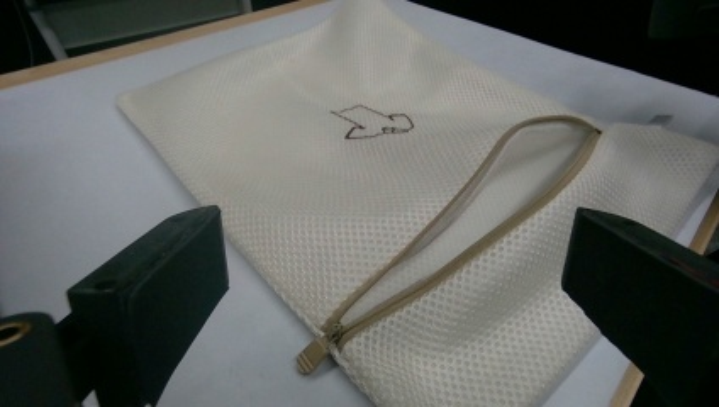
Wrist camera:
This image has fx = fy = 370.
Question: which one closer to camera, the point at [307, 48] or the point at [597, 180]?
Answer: The point at [597, 180].

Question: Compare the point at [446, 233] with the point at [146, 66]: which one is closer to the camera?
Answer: The point at [446, 233].

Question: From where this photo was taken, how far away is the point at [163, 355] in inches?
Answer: 2.6 inches.

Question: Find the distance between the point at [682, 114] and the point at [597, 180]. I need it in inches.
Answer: 9.0 inches.

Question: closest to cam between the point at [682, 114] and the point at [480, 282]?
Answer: The point at [480, 282].

